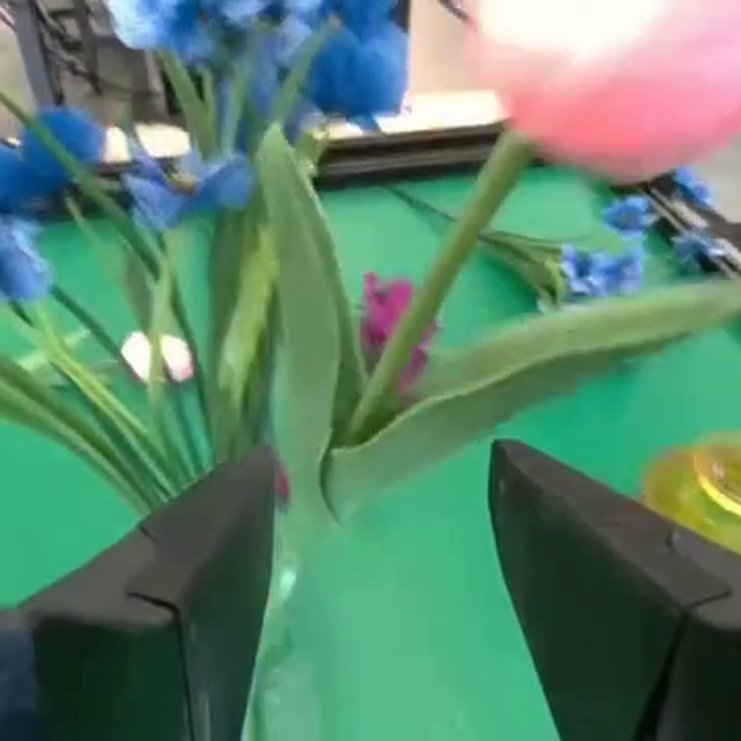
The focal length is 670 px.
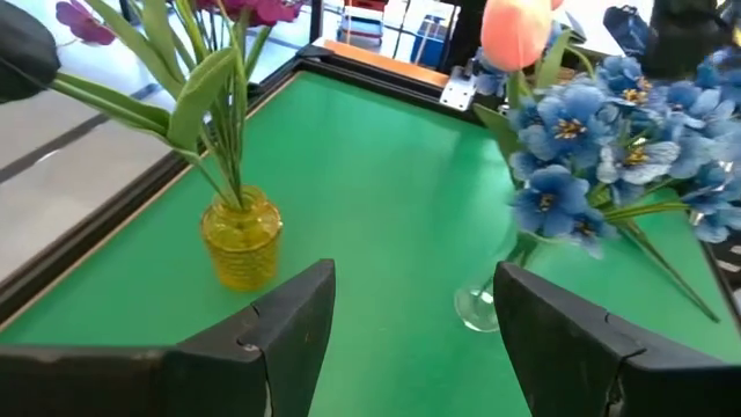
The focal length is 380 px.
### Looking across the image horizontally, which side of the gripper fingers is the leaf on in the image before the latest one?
right

